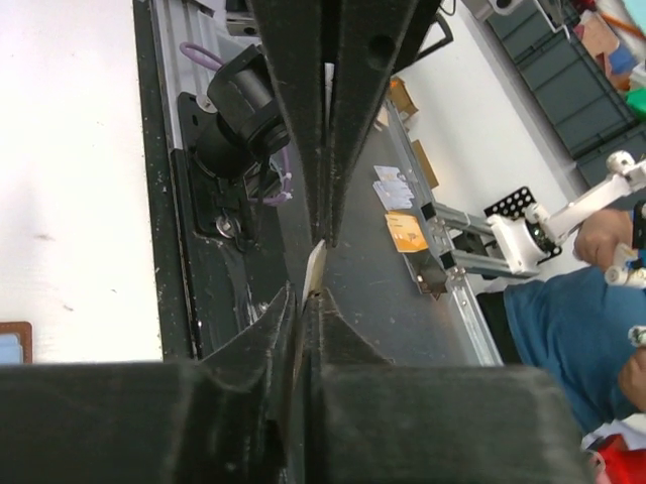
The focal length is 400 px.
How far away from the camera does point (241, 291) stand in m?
0.414

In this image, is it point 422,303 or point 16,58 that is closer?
point 16,58

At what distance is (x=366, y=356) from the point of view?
0.082m

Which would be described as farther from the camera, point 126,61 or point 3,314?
point 126,61

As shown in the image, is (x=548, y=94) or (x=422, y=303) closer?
(x=422, y=303)

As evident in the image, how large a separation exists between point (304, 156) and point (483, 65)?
260.4 cm

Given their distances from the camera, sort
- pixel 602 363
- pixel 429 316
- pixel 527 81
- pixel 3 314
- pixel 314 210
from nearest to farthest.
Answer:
pixel 314 210
pixel 3 314
pixel 429 316
pixel 602 363
pixel 527 81

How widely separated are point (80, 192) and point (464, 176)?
228.8 cm

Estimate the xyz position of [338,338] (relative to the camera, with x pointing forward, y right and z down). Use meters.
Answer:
(0.093, 0.003, 0.021)

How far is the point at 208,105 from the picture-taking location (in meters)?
0.504

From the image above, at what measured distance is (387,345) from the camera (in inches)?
21.01

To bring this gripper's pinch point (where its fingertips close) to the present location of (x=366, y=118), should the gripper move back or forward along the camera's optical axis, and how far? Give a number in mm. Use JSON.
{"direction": "back", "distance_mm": 25}

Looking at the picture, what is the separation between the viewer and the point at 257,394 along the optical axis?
0.043 meters

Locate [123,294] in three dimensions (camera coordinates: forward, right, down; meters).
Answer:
(0.331, -0.170, 0.041)

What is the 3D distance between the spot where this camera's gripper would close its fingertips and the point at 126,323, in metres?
0.238

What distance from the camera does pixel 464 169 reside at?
2.352 m

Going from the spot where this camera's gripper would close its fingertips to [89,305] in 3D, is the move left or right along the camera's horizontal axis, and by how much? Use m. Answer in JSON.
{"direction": "left", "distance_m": 0.181}

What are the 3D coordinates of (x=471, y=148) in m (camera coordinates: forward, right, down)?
(2.333, 0.866, -0.582)

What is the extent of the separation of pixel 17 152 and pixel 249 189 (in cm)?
22.9

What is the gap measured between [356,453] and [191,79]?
56.9 cm

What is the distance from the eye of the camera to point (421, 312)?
0.628m

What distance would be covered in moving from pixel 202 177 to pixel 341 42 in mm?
362

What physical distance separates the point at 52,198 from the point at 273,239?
0.743 feet

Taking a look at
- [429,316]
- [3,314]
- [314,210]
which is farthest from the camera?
[429,316]

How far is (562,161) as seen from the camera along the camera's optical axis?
1980 millimetres

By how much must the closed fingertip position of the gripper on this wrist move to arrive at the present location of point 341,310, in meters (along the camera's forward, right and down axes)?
(0.356, 0.027, 0.062)

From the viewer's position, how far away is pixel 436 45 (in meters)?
1.681
